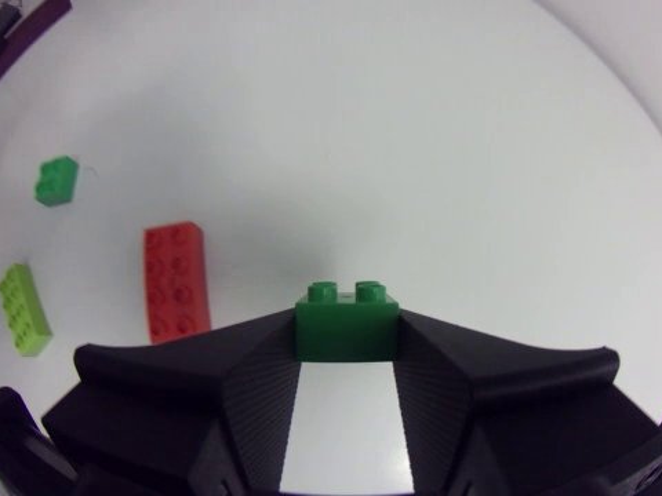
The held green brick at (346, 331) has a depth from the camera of 9.3 cm.
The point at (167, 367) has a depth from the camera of 4.2 cm.
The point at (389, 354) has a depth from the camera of 9.3 cm.
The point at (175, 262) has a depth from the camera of 14.9 cm.
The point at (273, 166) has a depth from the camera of 18.6 cm.
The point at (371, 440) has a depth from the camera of 15.1 cm.
